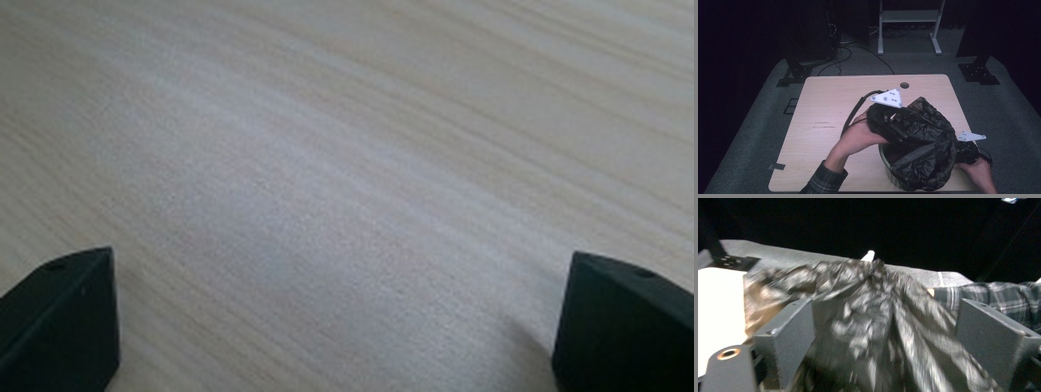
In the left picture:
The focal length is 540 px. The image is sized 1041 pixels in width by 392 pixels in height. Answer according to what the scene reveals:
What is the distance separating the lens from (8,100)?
134mm

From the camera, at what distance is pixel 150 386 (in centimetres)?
10.0

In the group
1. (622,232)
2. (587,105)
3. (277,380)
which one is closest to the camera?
(277,380)

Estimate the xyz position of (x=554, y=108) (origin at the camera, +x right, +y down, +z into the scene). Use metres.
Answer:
(0.053, -0.022, 0.149)

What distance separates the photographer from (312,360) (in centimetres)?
10.6

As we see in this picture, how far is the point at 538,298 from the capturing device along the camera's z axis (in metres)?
0.118

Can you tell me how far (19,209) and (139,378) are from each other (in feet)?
0.169

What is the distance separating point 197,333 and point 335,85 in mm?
75

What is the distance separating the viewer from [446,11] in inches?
6.55

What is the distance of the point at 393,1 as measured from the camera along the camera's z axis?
6.57 inches

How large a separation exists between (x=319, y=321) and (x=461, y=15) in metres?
0.103

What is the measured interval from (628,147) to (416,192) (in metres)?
0.056

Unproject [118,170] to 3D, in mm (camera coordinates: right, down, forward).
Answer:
(-55, -6, 126)

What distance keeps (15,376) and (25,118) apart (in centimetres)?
9.8

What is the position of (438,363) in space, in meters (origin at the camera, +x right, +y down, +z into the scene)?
(0.018, 0.034, 0.108)

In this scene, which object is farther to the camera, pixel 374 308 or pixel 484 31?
pixel 484 31

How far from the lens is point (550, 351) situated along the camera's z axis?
0.369 ft

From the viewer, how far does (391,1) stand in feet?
0.547

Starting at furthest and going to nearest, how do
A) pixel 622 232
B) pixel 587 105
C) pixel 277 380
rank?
pixel 587 105, pixel 622 232, pixel 277 380

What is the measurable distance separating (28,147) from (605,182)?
0.141 meters

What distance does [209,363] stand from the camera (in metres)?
0.103

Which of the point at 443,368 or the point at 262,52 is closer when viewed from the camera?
the point at 443,368

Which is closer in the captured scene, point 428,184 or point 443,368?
point 443,368
